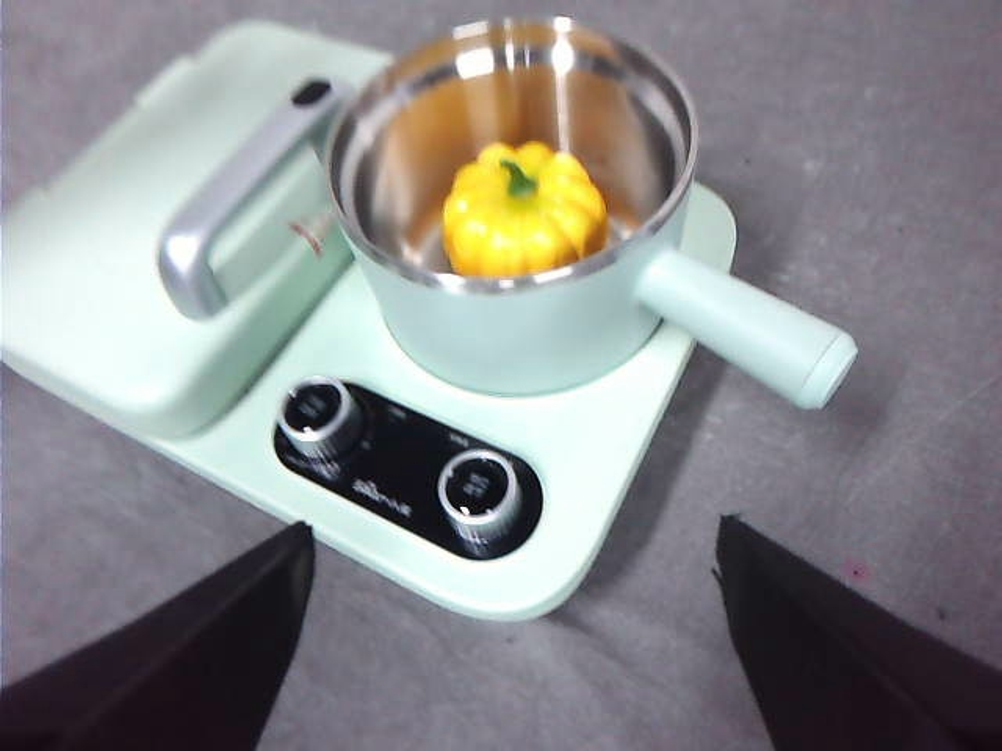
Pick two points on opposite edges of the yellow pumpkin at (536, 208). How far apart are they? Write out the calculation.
Actual span ~ 7.8 cm
Edge pixels: (442, 213), (606, 206)
Span in pixels = sqrt((606 - 442)**2 + (213 - 206)**2) = 164 px
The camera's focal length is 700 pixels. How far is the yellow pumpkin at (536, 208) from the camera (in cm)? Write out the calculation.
Distance from the camera = focal length * actual span / span in pixels = 700 * 7.8 / 164 = 33.3 cm
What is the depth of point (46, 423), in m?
0.416
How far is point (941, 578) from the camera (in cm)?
32.3
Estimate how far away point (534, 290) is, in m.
0.264
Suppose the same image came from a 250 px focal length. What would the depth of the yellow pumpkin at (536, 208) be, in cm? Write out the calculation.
Distance from the camera = focal length * actual span / span in pixels = 250 * 7.8 / 164 = 11.9 cm
